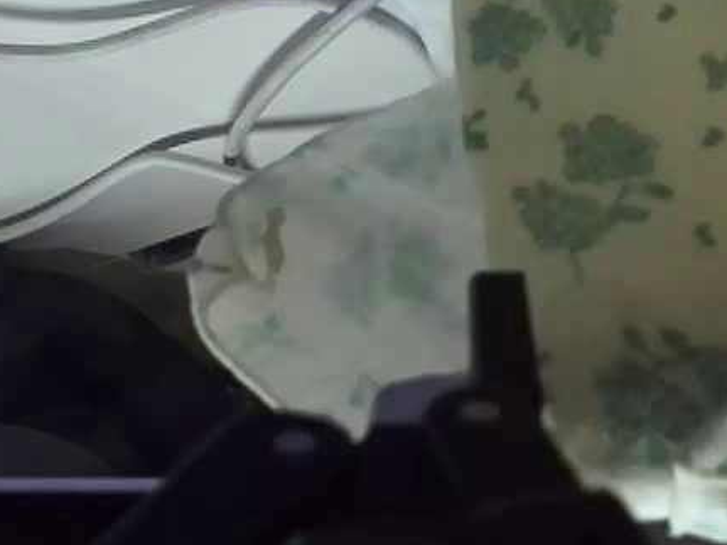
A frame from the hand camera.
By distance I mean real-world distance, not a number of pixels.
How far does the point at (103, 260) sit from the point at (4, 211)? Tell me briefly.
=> Roughly 6.8 centimetres in a straight line.
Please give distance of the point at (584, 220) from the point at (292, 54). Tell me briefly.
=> 48.4 centimetres
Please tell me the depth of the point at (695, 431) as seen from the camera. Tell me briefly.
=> About 17.5 centimetres from the camera.
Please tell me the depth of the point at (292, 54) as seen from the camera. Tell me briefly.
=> Roughly 65.0 centimetres.
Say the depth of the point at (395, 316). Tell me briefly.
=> 21.0 centimetres, roughly.
